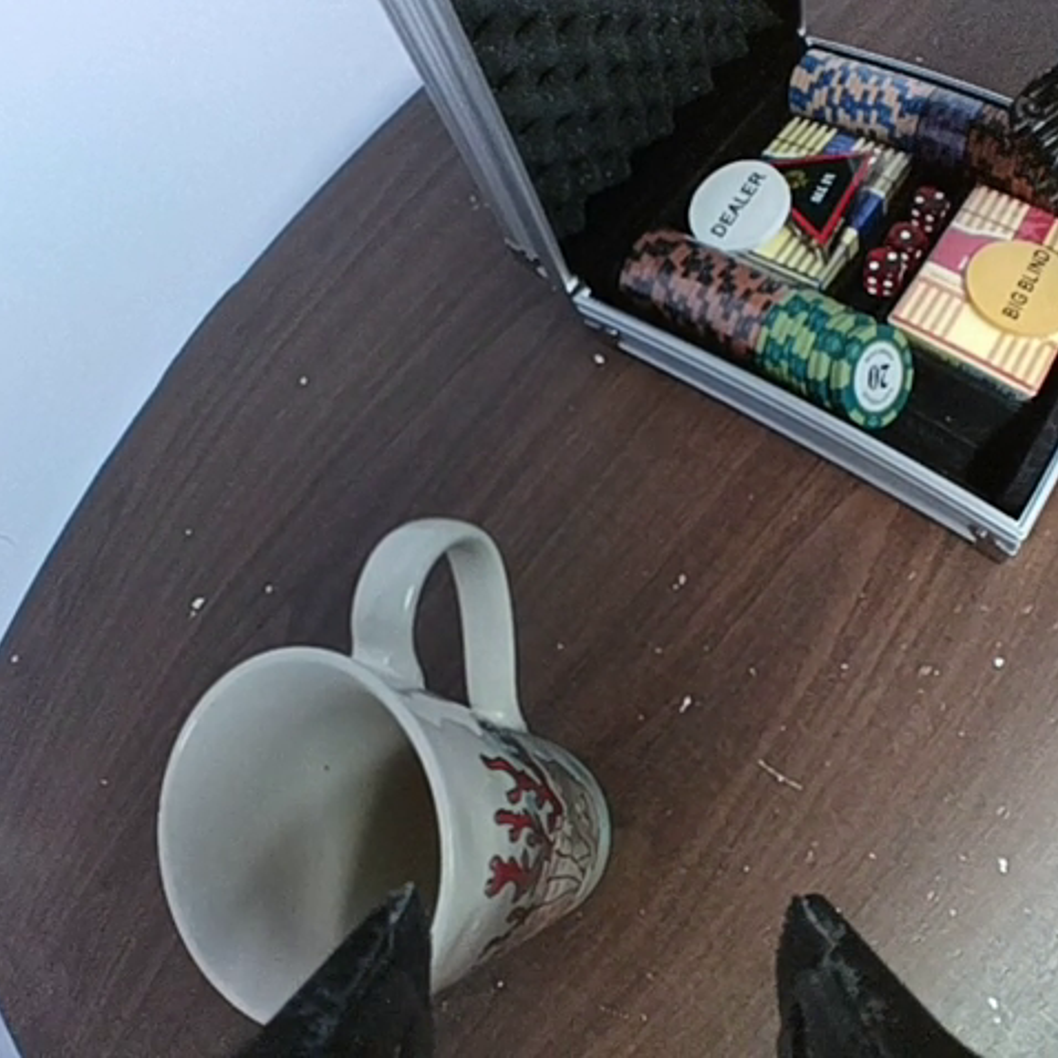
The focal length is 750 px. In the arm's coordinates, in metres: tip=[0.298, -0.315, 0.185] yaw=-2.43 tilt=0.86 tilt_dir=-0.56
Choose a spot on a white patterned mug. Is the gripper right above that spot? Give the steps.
White patterned mug: pixel (322, 782)
Going straight down, the gripper lands at: (757, 869)
Gap right in the image ≈ -0.125 m
Gap up in the image ≈ 0.026 m
Image right, in the arm's axes = (cos(yaw), sin(yaw)) = (cos(-2.43), sin(-2.43)) = (-0.757, -0.653)
Image up, in the arm's axes = (-sin(yaw), cos(yaw)) = (0.653, -0.757)
Move = gap right * image right + gap up * image up = -0.125 * (-0.757, -0.653) + 0.026 * (0.653, -0.757) = (0.112, 0.062) m
Goal = tip + move = (0.298, -0.315) + (0.112, 0.062) = (0.410, -0.253) m
Distance to move = sqrt(0.112^2 + 0.062^2) = 0.128 m
Lined up (within 0.02 m)? 0.128 >= 0.02, so no
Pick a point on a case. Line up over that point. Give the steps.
Case: pixel (966, 459)
Going straight down, the gripper lands at: (757, 869)
Gap right in the image ≈ 0.091 m
Gap up in the image ≈ 0.144 m
Image right, in the arm's axes = (cos(yaw), sin(yaw)) = (cos(-2.43), sin(-2.43)) = (-0.757, -0.653)
Image up, in the arm's axes = (-sin(yaw), cos(yaw)) = (0.653, -0.757)
Move = gap right * image right + gap up * image up = 0.091 * (-0.757, -0.653) + 0.144 * (0.653, -0.757) = (0.025, -0.168) m
Goal = tip + move = (0.298, -0.315) + (0.025, -0.168) = (0.323, -0.483) m
Distance to move = sqrt(0.025^2 + (-0.168)^2) = 0.170 m
Lined up before the move (within 0.02 m)? 0.170 >= 0.02, so no
